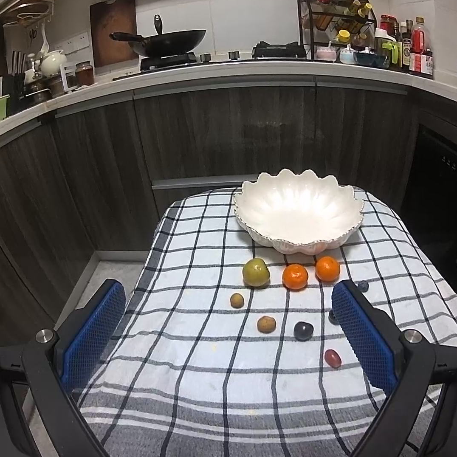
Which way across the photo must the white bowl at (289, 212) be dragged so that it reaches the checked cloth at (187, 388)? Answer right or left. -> Left.
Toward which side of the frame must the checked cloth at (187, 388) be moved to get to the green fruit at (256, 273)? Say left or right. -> Right.
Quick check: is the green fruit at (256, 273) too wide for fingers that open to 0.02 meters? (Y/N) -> Y.
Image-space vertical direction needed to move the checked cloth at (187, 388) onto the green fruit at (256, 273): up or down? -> Up.
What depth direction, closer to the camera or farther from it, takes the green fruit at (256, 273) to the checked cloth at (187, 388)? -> Closer.
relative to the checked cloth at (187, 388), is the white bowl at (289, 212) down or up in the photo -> Up.
